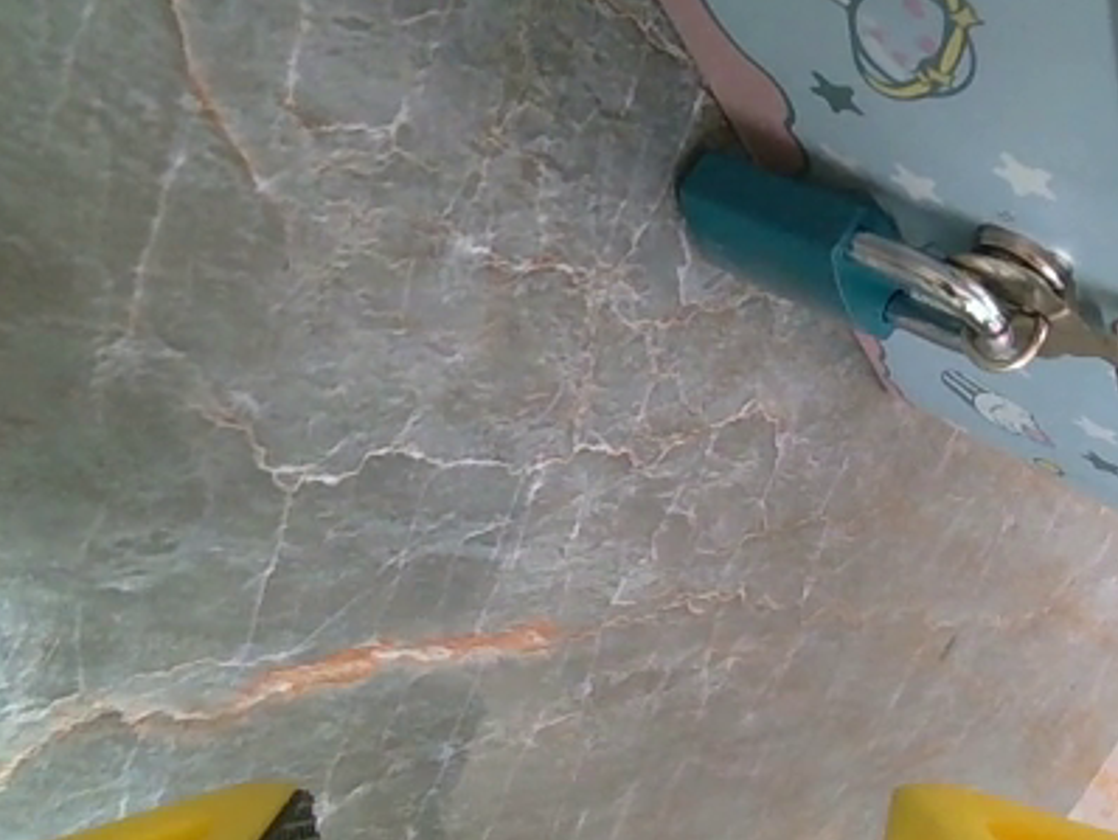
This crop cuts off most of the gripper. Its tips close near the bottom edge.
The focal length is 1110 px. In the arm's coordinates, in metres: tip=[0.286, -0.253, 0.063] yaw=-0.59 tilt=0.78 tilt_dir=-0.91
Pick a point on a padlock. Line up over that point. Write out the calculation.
Padlock: pixel (779, 228)
Spot straight below the gripper: (279, 533)
Offset right in the image ≈ 0.060 m
Offset up in the image ≈ 0.022 m
Image right, in the arm's axes = (cos(yaw), sin(yaw)) = (cos(-0.59), sin(-0.59)) = (0.831, -0.556)
Image up, in the arm's axes = (-sin(yaw), cos(yaw)) = (0.556, 0.831)
Move = offset right * image right + offset up * image up = 0.060 * (0.831, -0.556) + 0.022 * (0.556, 0.831) = (0.062, -0.015) m
Goal = tip + move = (0.286, -0.253) + (0.062, -0.015) = (0.348, -0.268) m
Distance to move = sqrt(0.062^2 + (-0.015)^2) = 0.064 m
Lined up already (within 0.02 m)? 0.064 >= 0.02, so no
